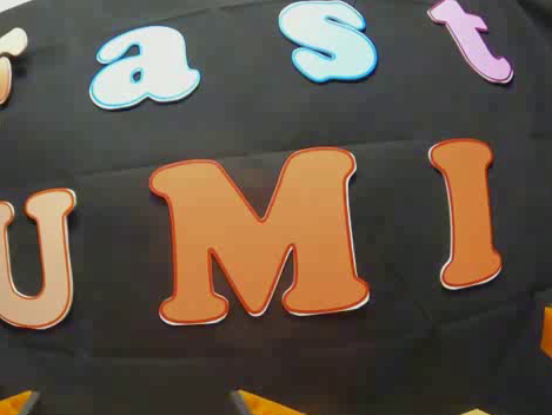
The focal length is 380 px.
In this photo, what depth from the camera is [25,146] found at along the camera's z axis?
2.158 feet

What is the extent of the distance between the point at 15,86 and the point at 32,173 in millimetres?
257

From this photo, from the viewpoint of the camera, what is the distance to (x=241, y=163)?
683mm

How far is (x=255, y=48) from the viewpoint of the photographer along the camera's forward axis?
722 millimetres

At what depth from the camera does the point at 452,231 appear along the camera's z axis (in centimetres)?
70.6

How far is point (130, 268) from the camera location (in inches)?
25.50

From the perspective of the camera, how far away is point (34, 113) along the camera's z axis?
2.188 ft

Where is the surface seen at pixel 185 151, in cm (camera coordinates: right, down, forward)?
(-16.5, -11.9, 68.2)

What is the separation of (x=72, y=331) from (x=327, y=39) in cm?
87.2

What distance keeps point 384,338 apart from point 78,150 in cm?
75.5

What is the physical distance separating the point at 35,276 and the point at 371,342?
2.317ft

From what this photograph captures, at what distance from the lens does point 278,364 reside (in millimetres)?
664

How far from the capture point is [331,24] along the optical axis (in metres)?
0.748

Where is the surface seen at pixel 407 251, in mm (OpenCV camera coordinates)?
(265, 90, 706)

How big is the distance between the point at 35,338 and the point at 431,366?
0.848 metres

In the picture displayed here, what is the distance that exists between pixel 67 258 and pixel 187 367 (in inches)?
13.32

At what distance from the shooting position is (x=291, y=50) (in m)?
0.728

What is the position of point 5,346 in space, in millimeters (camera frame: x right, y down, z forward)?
(-562, 354, 608)
